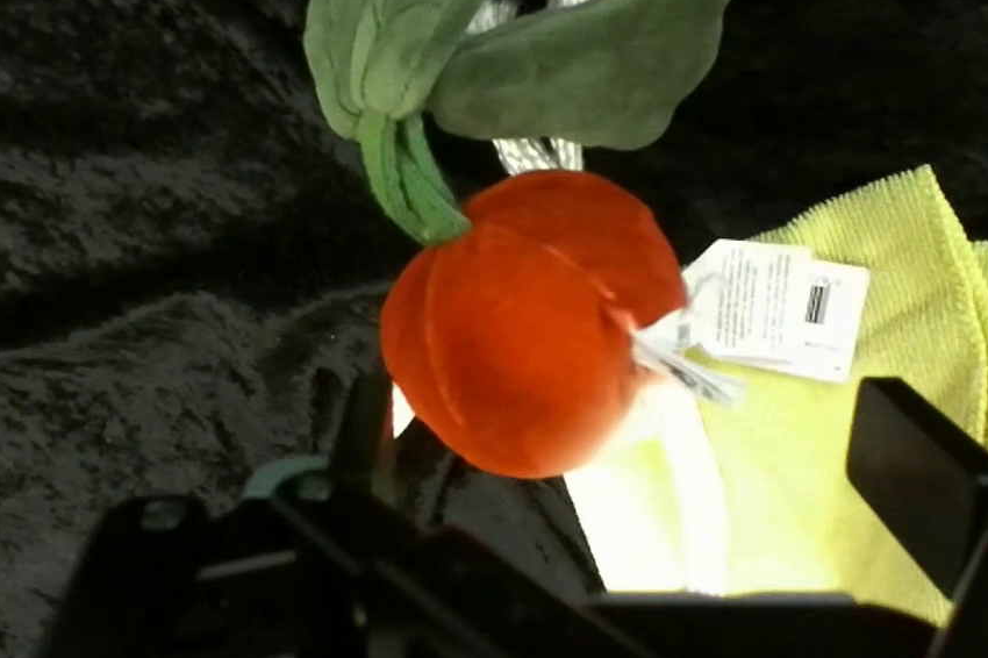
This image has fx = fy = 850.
Input: With the camera looking straight north, which compass direction, east or west, leads from the tag located at (747, 274) toward the red-orange plush ball?
Output: west
Input: Answer true or false: the red-orange plush ball is to the right of the tag located at (747, 274).
Output: false
